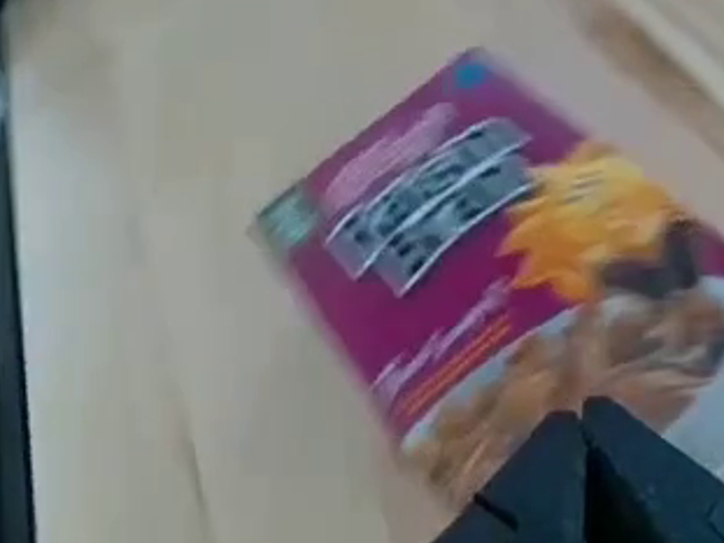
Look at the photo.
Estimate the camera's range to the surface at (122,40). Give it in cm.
about 37.1 cm
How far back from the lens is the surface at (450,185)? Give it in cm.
about 17.4 cm
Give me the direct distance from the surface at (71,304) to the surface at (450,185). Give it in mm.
about 165 mm
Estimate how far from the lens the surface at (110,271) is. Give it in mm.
about 284 mm
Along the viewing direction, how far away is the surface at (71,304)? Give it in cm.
about 28.4 cm
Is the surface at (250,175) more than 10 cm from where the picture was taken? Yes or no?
yes
